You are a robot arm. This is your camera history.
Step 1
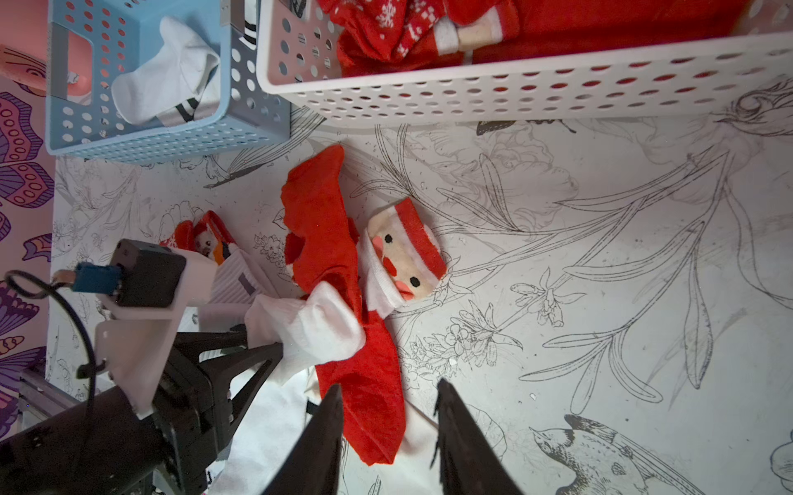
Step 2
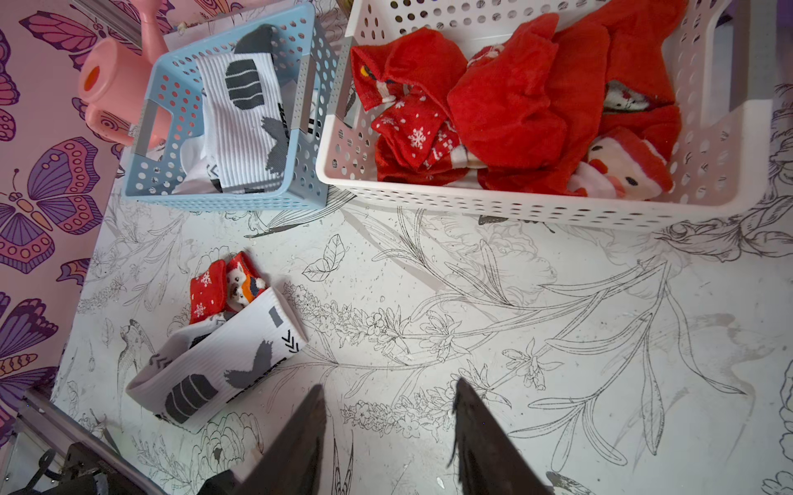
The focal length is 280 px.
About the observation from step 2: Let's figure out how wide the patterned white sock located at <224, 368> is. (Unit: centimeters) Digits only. 10.2
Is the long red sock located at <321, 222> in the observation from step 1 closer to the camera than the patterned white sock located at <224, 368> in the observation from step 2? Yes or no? yes
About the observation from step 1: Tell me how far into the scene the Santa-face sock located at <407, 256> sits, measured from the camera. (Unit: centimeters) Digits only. 21.5
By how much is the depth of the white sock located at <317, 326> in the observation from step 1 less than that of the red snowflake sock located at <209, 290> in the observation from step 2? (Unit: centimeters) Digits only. 14.9
